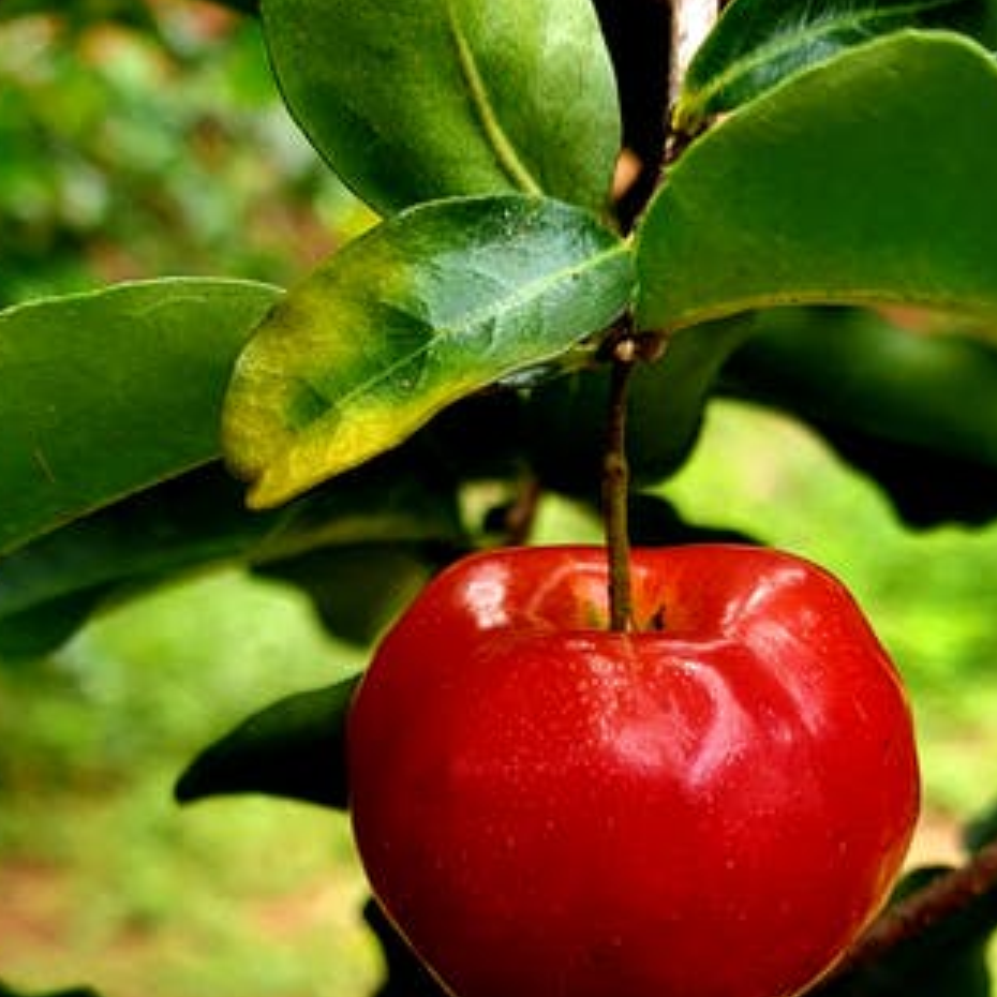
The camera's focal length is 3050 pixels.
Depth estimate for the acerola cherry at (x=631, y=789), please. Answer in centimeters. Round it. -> Around 12 cm.
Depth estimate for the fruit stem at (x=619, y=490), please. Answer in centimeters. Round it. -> Around 12 cm.
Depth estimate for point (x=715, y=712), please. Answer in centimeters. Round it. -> Around 12 cm.
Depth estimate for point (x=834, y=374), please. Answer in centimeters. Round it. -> Around 18 cm.
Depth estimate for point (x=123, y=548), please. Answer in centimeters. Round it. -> Around 17 cm.
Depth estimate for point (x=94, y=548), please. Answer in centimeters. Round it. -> Around 17 cm.
